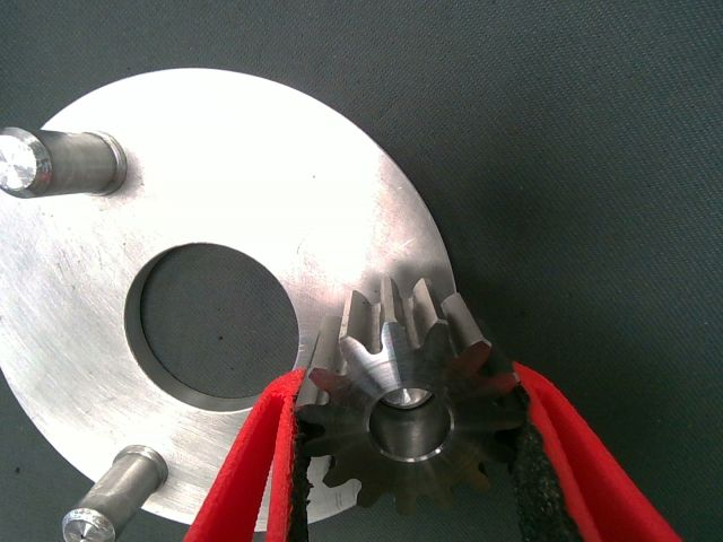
Input: how far is point x=69, y=244 from point x=154, y=349 in real life
[millimetres]
Output: about 36 mm
Input: Please estimate how far point x=591, y=23 lies from point x=125, y=226. [millimetres]
Output: about 125 mm
Input: What's the camera's distance to point x=139, y=311 (millimetres)?
Output: about 124 mm
Input: At what distance from the camera does point x=591, y=23 appear (millimetres)?
Output: about 101 mm
Input: Depth reading at point x=69, y=244 (millimetres)?
Output: about 114 mm
Input: Checking: how far is point x=84, y=232 from my camera right now (millimetres)?
Output: about 113 mm
Input: How far back from the lens is point x=154, y=349 (millimetres)?
Output: about 127 mm
